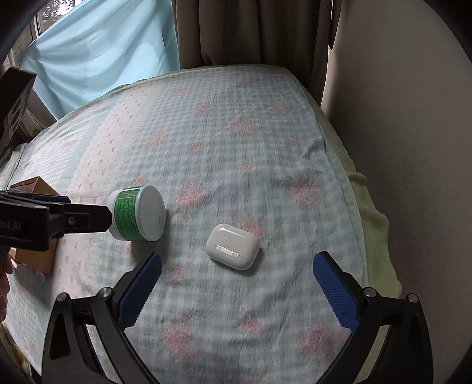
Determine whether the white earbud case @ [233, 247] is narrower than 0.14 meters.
Yes.
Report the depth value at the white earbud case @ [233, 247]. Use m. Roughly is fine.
0.19
